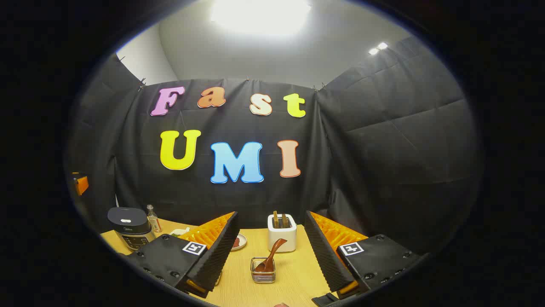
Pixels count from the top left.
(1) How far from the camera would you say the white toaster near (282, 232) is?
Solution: The white toaster near (282, 232) sits about 48.4 centimeters away.
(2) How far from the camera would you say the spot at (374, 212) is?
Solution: The spot at (374, 212) sits about 60.4 centimeters away.
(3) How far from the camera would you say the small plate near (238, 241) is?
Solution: The small plate near (238, 241) sits about 56.9 centimeters away.
